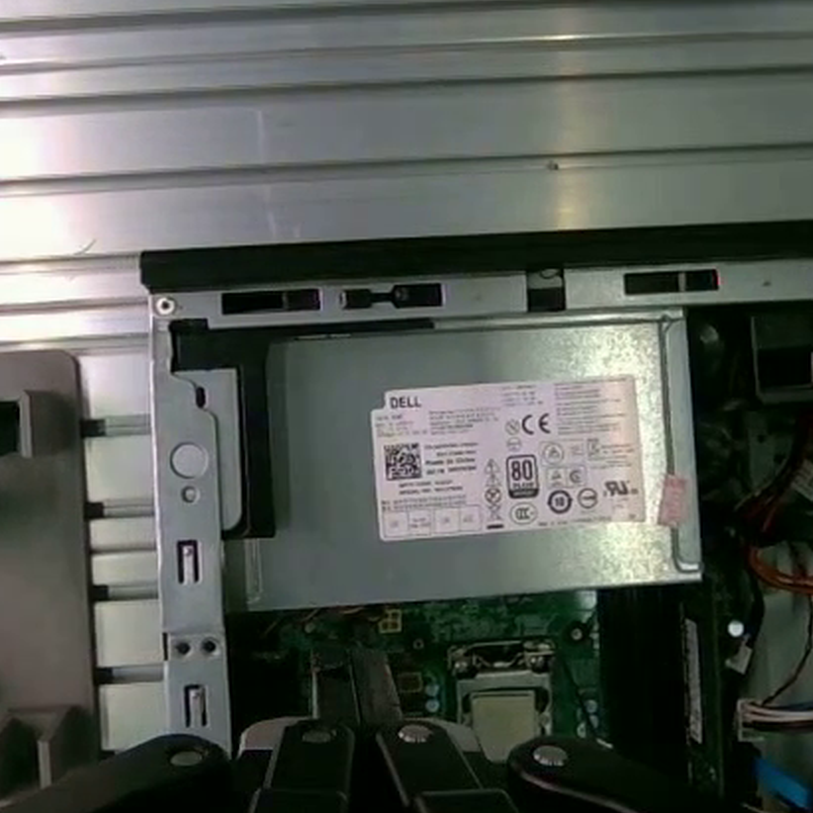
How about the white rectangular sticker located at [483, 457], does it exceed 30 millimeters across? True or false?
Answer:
true
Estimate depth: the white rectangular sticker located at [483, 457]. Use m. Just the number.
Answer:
0.223
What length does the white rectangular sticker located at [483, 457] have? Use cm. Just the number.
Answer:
7.7
